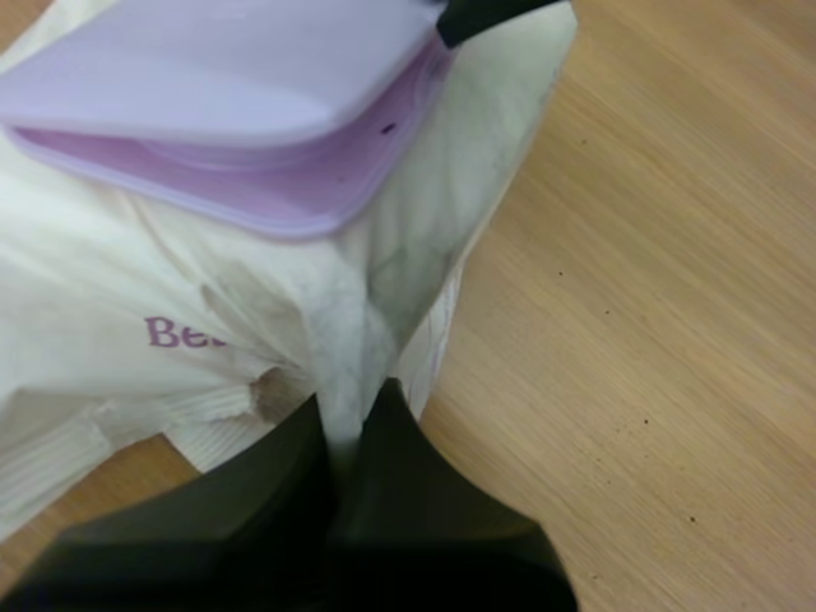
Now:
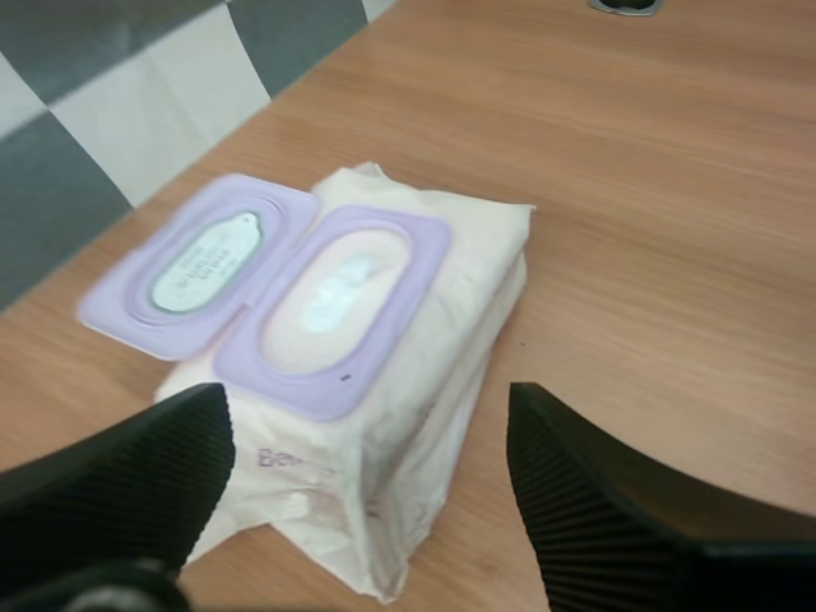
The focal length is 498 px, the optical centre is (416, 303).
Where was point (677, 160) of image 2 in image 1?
[751, 123]
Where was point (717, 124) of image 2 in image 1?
[792, 103]
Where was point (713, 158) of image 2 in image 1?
[785, 138]
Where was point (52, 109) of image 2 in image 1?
out of view
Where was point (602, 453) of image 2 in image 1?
on the gripper
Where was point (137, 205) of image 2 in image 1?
out of view
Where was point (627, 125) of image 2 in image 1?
[707, 62]
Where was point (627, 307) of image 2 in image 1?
[685, 270]
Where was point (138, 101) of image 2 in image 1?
out of view
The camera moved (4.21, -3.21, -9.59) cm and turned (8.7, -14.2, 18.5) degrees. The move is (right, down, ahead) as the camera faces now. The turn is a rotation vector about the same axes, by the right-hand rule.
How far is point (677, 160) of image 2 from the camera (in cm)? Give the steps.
Match in image 1: (751, 123)
Lens distortion: small
Without the rotation = (751, 123) rotated by (-8.7, 14.2, -18.5) degrees = (855, 46)
Parallax in x = 855 − 677 = 178 px
Pixels from centre = 855 − 416 = 439 px
Depth = (focal length × move right − pixels from centre × move ahead) / parallax = (498 × 4.21 − 439 × (-9.59)) / 178 = (2096.58 − (-4210.01)) / 178 = 6306.59 / 178 = 35.4 cm
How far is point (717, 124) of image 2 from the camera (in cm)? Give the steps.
Match in image 1: (792, 103)
Lens distortion: small
Without the rotation = (792, 103) rotated by (-8.7, 14.2, -18.5) degrees = (896, 6)
Parallax in x = 896 − 717 = 179 px
Pixels from centre = 896 − 416 = 480 px
Depth = (focal length × move right − pixels from centre × move ahead) / parallax = (498 × 4.21 − 480 × (-9.59)) / 179 = (2096.58 − (-4603.2)) / 179 = 6699.78 / 179 = 37.4 cm
